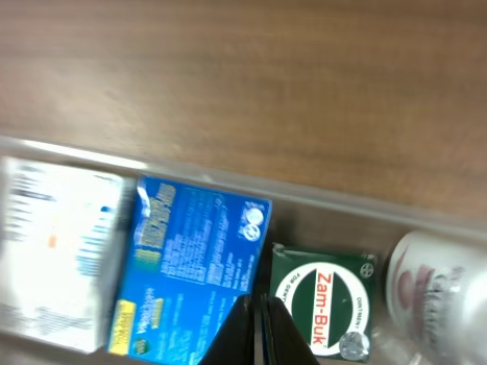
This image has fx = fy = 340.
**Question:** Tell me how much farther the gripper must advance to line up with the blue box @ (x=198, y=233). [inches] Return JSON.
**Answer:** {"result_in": 3.9}

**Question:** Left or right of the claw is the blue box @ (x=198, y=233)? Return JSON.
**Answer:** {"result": "left"}

